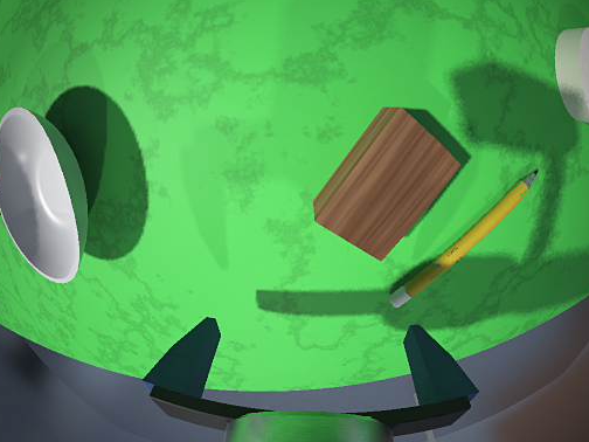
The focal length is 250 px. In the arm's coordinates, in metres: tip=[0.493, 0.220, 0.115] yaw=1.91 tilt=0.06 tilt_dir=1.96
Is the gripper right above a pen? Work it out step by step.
Pen: pixel (463, 242)
Spot straight below the gripper: (310, 298)
Gap right in the image: about 0.077 m
Gap up in the image: about 0.039 m
Image right, in the arm's axes = (cos(yaw), sin(yaw)) = (cos(1.91), sin(1.91)) = (-0.333, 0.943)
Image up, in the arm's axes = (-sin(yaw), cos(yaw)) = (-0.943, -0.333)
Move = gap right * image right + gap up * image up = 0.077 * (-0.333, 0.943) + 0.039 * (-0.943, -0.333) = (-0.062, 0.060) m
New position = tip + move = (0.493, 0.220) + (-0.062, 0.060) = (0.431, 0.280) m
Distance to move = sqrt((-0.062)^2 + 0.060^2) = 0.086 m
Lined up (within 0.02 m)? 0.086 >= 0.02, so no
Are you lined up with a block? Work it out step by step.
Block: pixel (385, 182)
Spot straight below the gripper: (310, 298)
Gap right in the image: about 0.023 m
Gap up in the image: about 0.071 m
Image right, in the arm's axes = (cos(yaw), sin(yaw)) = (cos(1.91), sin(1.91)) = (-0.333, 0.943)
Image up, in the arm's axes = (-sin(yaw), cos(yaw)) = (-0.943, -0.333)
Move = gap right * image right + gap up * image up = 0.023 * (-0.333, 0.943) + 0.071 * (-0.943, -0.333) = (-0.075, -0.002) m
New position = tip + move = (0.493, 0.220) + (-0.075, -0.002) = (0.418, 0.218) m
Distance to move = sqrt((-0.075)^2 + (-0.002)^2) = 0.075 m
Lined up (within 0.02 m)? 0.075 >= 0.02, so no
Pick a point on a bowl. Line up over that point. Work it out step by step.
Bowl: pixel (46, 194)
Spot straight below the gripper: (310, 298)
Gap right in the image: about -0.170 m
Gap up in the image: about 0.063 m
Image right, in the arm's axes = (cos(yaw), sin(yaw)) = (cos(1.91), sin(1.91)) = (-0.333, 0.943)
Image up, in the arm's axes = (-sin(yaw), cos(yaw)) = (-0.943, -0.333)
Move = gap right * image right + gap up * image up = -0.170 * (-0.333, 0.943) + 0.063 * (-0.943, -0.333) = (-0.003, -0.181) m
New position = tip + move = (0.493, 0.220) + (-0.003, -0.181) = (0.490, 0.039) m
Distance to move = sqrt((-0.003)^2 + (-0.181)^2) = 0.181 m
Lined up to begin with (within 0.02 m)? 0.181 >= 0.02, so no
